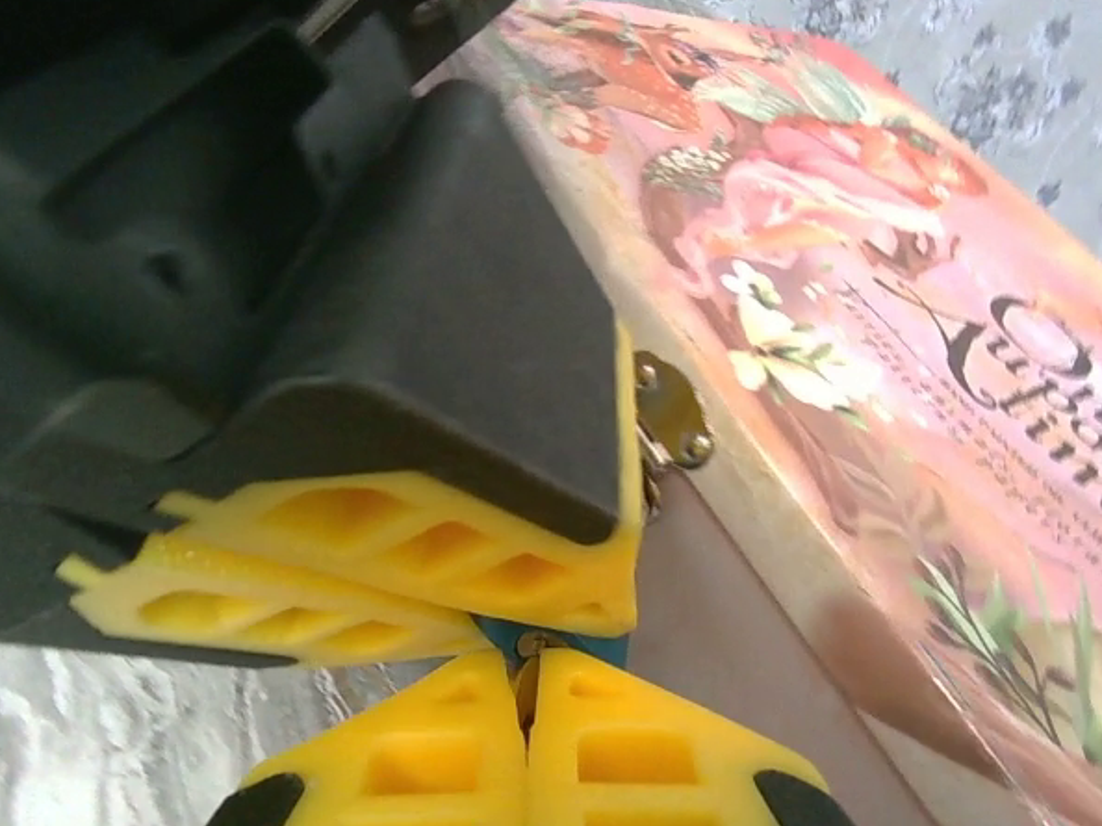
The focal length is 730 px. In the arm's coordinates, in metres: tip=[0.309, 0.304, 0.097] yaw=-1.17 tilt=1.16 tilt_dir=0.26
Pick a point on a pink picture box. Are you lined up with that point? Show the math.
Pink picture box: at (889, 323)
Going straight down, the gripper lands at: (526, 692)
Error right in the picture ≈ 0.079 m
Error up in the picture ≈ 0.081 m
Picture right, in the arm's axes = (cos(yaw), sin(yaw)) = (cos(-1.17), sin(-1.17)) = (0.390, -0.921)
Picture up, in the arm's axes = (-sin(yaw), cos(yaw)) = (0.921, 0.390)
Move = error right * picture right + error up * picture up = 0.079 * (0.390, -0.921) + 0.081 * (0.921, 0.390) = (0.105, -0.041) m
New position = tip + move = (0.309, 0.304) + (0.105, -0.041) = (0.414, 0.263) m
Distance to move = sqrt(0.105^2 + (-0.041)^2) = 0.113 m
Lined up (within 0.02 m)? 0.113 >= 0.02, so no
